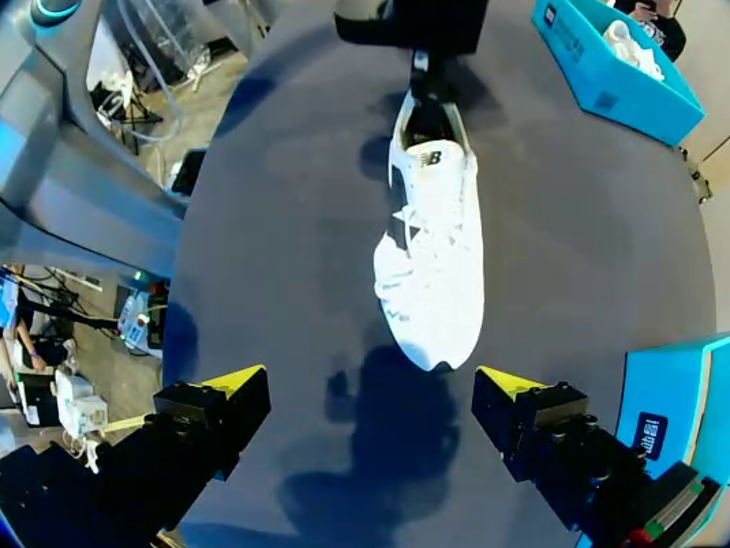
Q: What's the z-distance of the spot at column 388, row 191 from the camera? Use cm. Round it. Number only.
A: 34
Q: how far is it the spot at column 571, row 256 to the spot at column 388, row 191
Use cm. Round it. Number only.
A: 25
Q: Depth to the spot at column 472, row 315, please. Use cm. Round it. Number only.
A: 24
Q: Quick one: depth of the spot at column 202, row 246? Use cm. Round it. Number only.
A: 36
